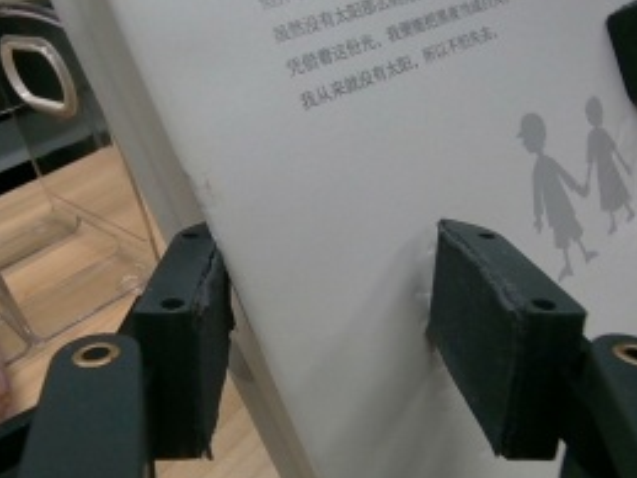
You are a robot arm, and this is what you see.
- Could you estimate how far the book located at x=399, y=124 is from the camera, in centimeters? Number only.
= 9.7
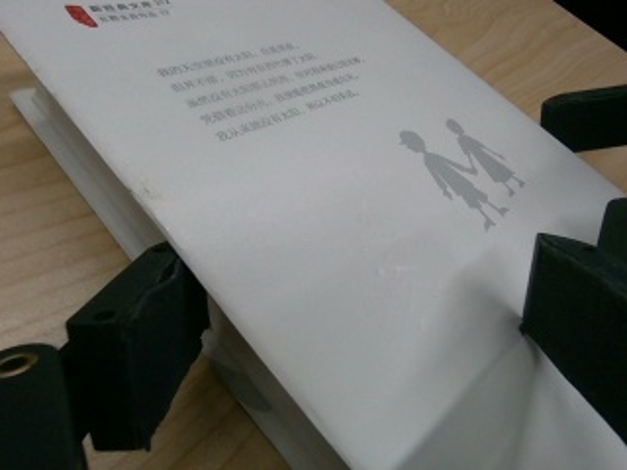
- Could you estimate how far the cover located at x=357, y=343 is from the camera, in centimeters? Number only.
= 8.1
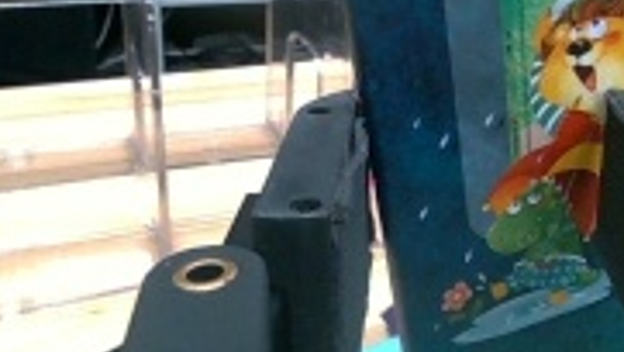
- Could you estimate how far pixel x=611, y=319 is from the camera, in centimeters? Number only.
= 11.1
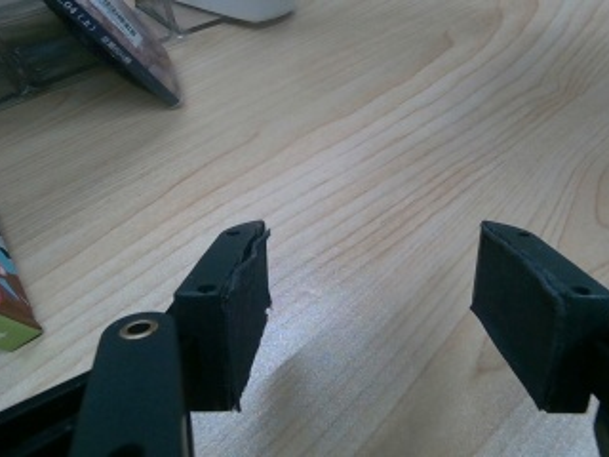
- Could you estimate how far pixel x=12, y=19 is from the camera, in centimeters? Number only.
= 26.1
